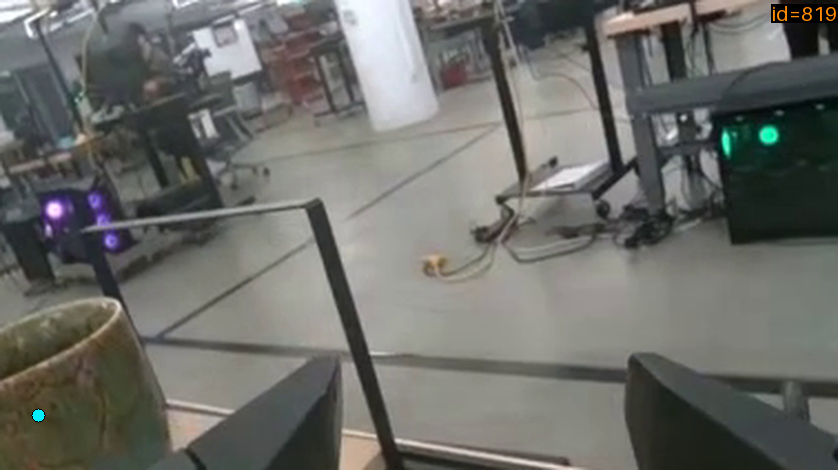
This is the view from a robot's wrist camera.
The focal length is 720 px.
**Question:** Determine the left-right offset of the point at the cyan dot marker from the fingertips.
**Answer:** left 16.5 cm

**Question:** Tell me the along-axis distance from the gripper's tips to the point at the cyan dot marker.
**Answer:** roughly 15.6 cm

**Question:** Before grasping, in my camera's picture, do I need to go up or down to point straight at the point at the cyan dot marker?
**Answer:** down

